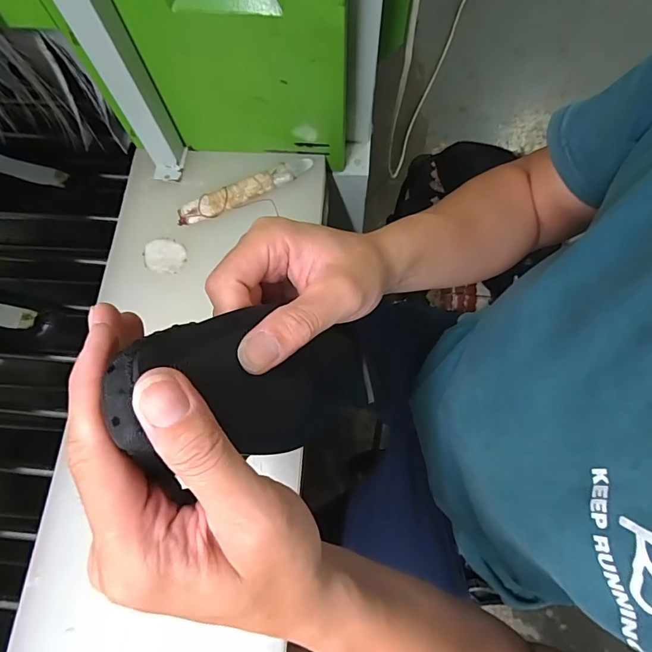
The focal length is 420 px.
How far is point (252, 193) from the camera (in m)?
0.48
